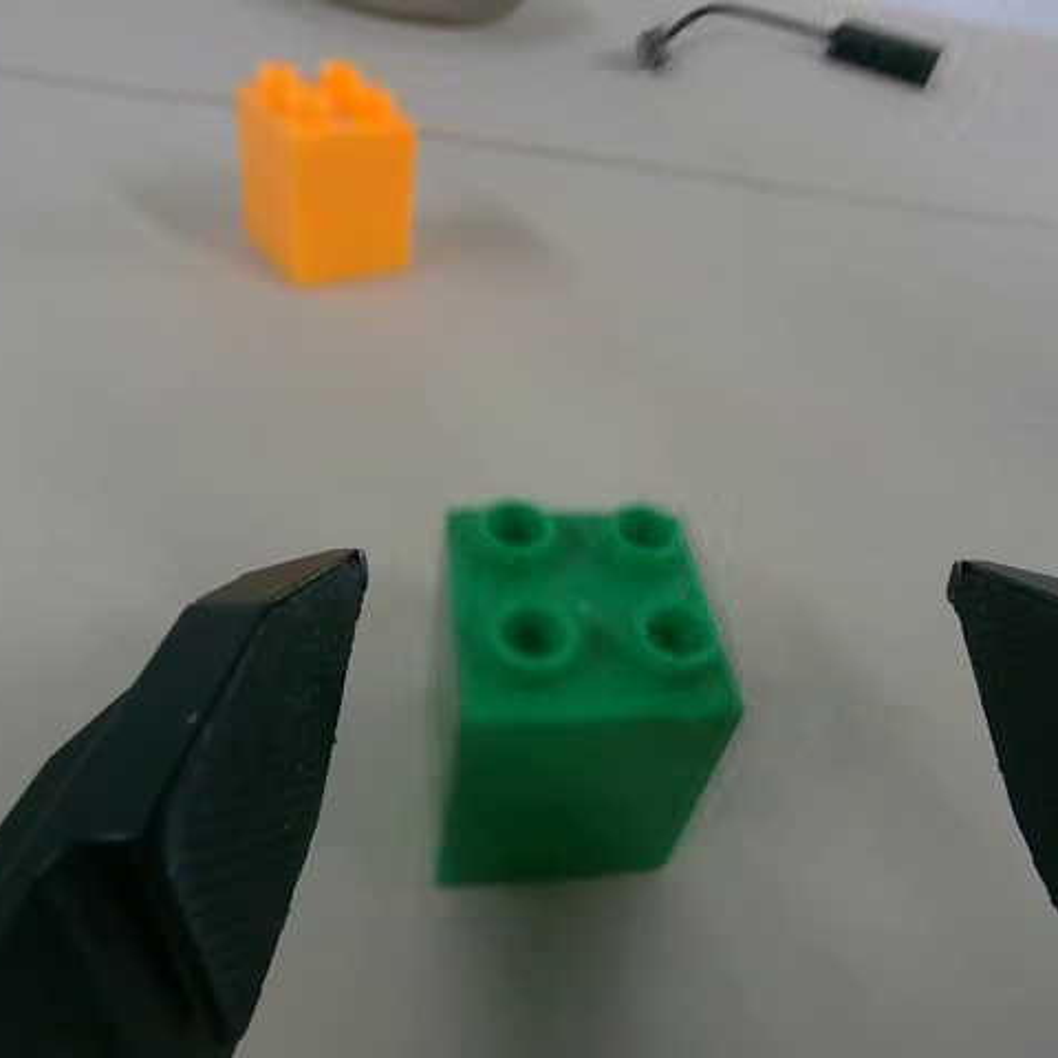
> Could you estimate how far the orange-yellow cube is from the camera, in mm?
About 199 millimeters.
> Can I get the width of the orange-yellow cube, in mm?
About 42 millimeters.
